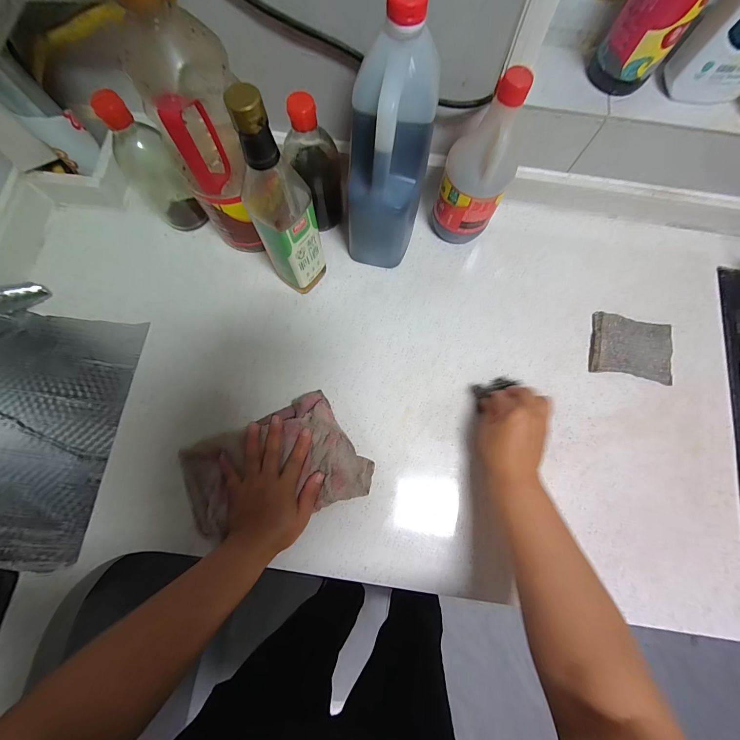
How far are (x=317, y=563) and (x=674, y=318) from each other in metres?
0.642

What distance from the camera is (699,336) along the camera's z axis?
1.650 ft

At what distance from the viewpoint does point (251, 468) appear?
41.1 cm

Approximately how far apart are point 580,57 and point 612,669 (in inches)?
26.52

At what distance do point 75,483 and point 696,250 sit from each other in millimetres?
1018

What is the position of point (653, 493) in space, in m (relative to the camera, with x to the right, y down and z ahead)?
(0.396, 0.172, 0.452)

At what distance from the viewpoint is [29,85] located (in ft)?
1.321

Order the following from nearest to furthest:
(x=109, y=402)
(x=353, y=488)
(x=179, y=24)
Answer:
1. (x=179, y=24)
2. (x=353, y=488)
3. (x=109, y=402)

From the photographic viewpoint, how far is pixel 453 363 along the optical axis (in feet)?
1.573

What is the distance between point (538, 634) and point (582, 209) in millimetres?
598

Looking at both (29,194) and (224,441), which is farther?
(29,194)

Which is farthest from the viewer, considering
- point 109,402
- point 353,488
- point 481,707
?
point 481,707

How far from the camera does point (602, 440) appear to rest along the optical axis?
46.0cm

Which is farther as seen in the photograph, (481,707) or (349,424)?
(481,707)

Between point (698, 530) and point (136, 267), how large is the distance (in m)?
0.899

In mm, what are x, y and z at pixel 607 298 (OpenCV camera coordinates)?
(371, -112, 506)

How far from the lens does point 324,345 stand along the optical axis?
0.476 meters

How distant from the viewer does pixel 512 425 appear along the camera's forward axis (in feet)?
1.242

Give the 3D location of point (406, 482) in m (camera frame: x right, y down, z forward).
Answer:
(0.049, 0.152, 0.439)

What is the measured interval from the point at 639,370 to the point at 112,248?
0.826m

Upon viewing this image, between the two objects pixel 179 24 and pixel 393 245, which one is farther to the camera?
pixel 393 245

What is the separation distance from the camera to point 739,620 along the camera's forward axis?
418 millimetres

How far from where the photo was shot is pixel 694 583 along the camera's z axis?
42.8 centimetres
